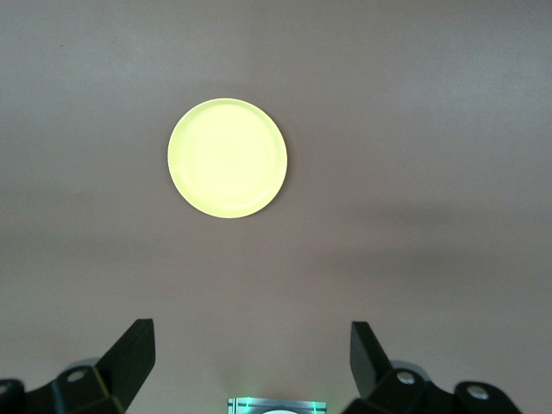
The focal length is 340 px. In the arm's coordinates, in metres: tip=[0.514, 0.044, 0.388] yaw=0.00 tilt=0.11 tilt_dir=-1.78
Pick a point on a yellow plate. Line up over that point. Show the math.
Yellow plate: at (227, 157)
Going straight down, the gripper lands at: (274, 192)
Gap right in the image ≈ -0.074 m
Gap up in the image ≈ 0.055 m
Image right, in the arm's axes = (cos(yaw), sin(yaw)) = (cos(0.00), sin(0.00)) = (1.000, 0.000)
Image up, in the arm's axes = (-sin(yaw), cos(yaw)) = (0.000, 1.000)
Move = gap right * image right + gap up * image up = -0.074 * (1.000, 0.000) + 0.055 * (0.000, 1.000) = (-0.074, 0.055) m
Target = tip + move = (0.514, 0.044) + (-0.074, 0.055) = (0.440, 0.099) m
Length of the move = sqrt((-0.074)^2 + 0.055^2) = 0.092 m
Lined up to begin with (within 0.02 m)? 0.092 >= 0.02, so no
